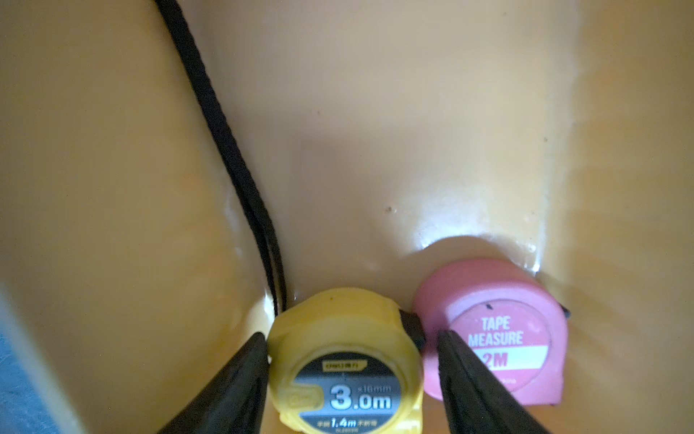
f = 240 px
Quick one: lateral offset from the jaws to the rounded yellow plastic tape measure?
0.2 centimeters to the left.
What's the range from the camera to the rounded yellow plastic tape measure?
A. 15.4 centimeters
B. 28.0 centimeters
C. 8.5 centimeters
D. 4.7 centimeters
C. 8.5 centimeters
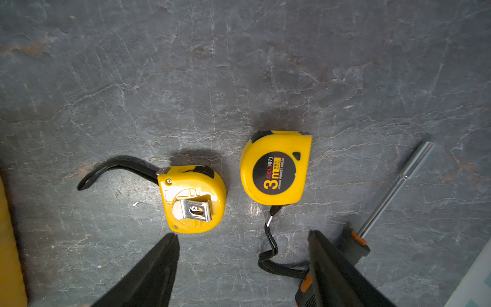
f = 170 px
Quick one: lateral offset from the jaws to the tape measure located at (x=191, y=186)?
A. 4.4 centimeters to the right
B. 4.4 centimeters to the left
B. 4.4 centimeters to the left
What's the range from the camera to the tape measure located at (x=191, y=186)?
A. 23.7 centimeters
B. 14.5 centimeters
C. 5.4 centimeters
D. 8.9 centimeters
B. 14.5 centimeters
